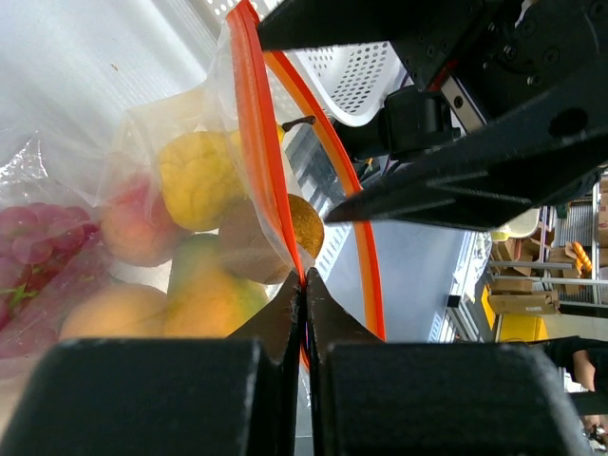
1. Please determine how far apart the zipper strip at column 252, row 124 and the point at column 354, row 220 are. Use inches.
Looks like 2.1 in.
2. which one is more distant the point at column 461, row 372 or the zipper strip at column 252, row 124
The zipper strip at column 252, row 124 is the farther one.
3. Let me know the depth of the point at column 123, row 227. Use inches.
Its depth is about 10.1 in.
